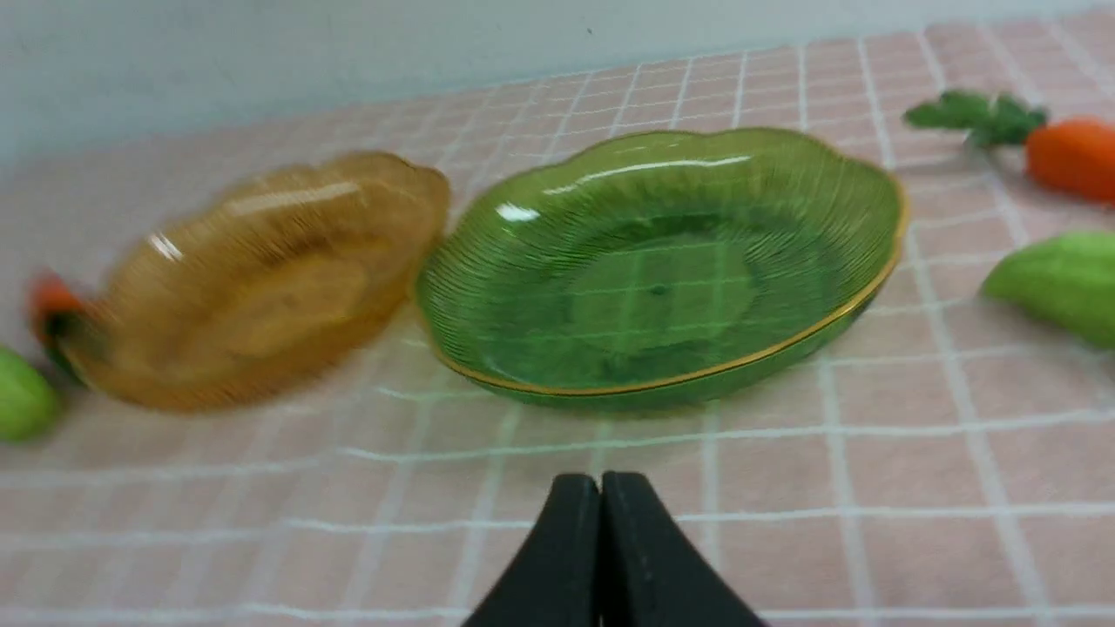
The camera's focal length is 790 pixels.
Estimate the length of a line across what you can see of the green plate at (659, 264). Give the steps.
Physical size ≈ 22.6 cm
Opposite edges: (418, 304), (903, 233)
Size in pixels = √((903 − 418)² + (304 − 233)²) = 490 px
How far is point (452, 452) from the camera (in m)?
0.354
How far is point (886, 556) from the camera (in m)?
0.255
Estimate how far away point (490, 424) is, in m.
0.362
